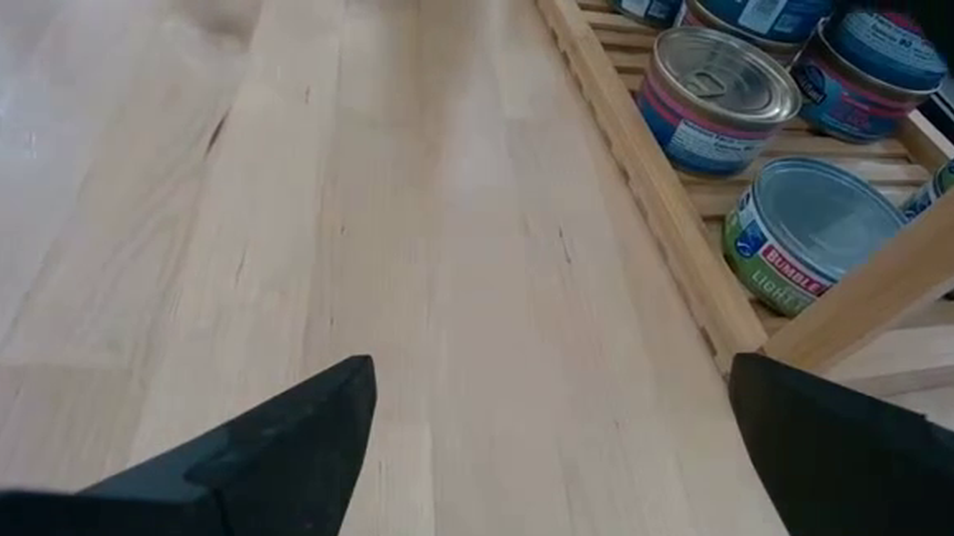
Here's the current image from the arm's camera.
need width of the tin @ (717,96)
(a) 5 centimeters (b) 8 centimeters
=> b
